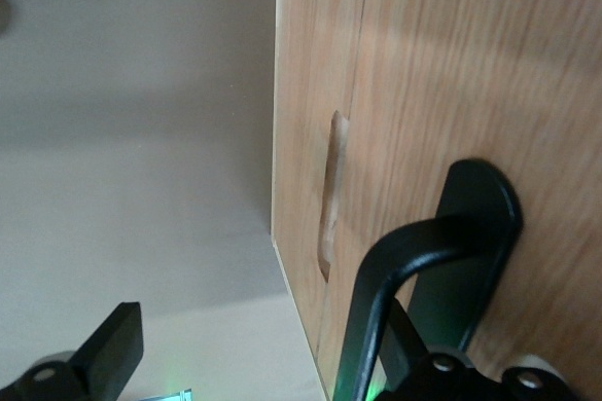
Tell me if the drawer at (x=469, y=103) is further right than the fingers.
yes
